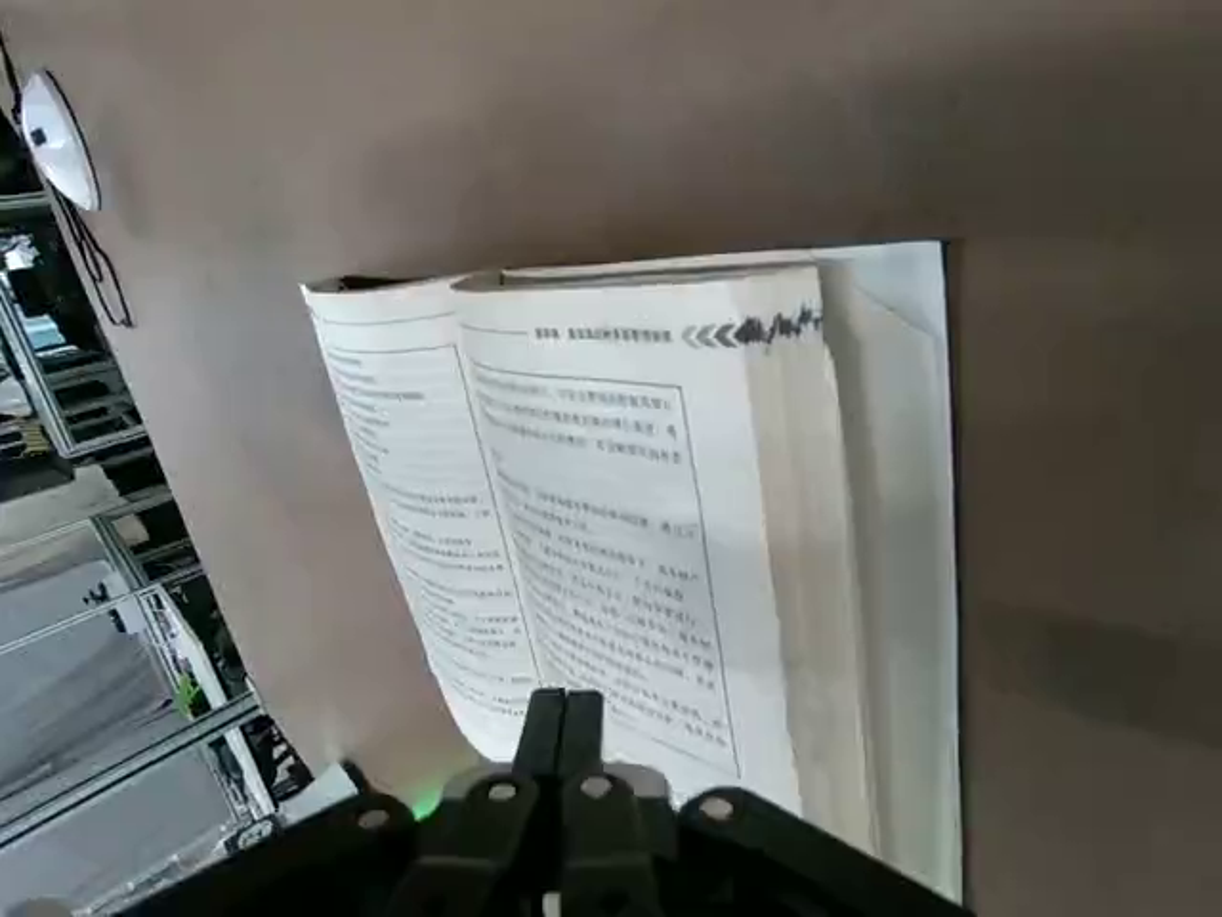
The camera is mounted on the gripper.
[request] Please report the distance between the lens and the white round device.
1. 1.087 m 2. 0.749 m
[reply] 2
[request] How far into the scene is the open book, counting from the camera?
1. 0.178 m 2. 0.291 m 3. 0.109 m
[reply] 1
